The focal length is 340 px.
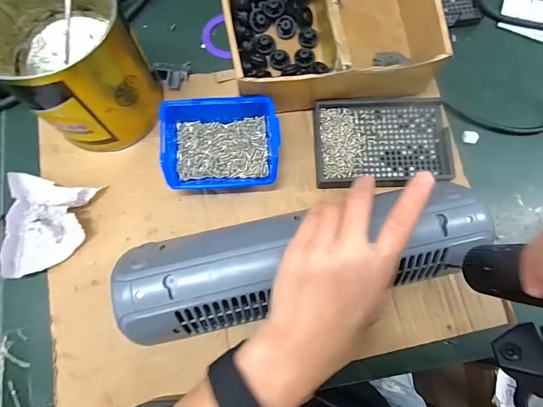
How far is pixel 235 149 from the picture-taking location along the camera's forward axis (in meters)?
0.353

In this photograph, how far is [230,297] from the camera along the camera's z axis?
10.18 inches

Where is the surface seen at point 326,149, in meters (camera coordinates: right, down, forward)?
(0.057, -0.056, 0.352)

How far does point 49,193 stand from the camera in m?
0.353

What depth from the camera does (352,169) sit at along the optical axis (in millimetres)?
350

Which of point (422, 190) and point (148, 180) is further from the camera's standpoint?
point (148, 180)

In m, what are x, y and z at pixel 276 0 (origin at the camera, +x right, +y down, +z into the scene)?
(0.006, -0.228, 0.384)

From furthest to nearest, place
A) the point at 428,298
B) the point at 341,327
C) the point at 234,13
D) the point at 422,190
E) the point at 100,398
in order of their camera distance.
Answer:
the point at 234,13, the point at 428,298, the point at 100,398, the point at 422,190, the point at 341,327

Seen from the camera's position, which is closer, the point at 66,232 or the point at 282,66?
the point at 66,232

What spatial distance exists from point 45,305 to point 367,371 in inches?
12.34

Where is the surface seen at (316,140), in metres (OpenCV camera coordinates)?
(0.047, -0.066, 0.358)

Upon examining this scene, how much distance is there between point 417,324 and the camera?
1.079 ft

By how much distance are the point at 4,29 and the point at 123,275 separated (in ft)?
0.807

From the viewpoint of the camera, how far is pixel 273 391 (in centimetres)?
20.8

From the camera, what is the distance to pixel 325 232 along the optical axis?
244mm

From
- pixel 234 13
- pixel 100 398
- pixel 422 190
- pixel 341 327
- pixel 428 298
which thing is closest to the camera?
pixel 341 327

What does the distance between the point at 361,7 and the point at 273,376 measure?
398 mm

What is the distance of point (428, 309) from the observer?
334 millimetres

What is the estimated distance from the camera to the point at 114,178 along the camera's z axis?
1.174ft

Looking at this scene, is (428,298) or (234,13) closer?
(428,298)

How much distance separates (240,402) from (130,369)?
14.8cm

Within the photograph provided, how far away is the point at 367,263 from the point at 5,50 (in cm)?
35.8

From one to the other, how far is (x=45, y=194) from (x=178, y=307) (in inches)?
8.20
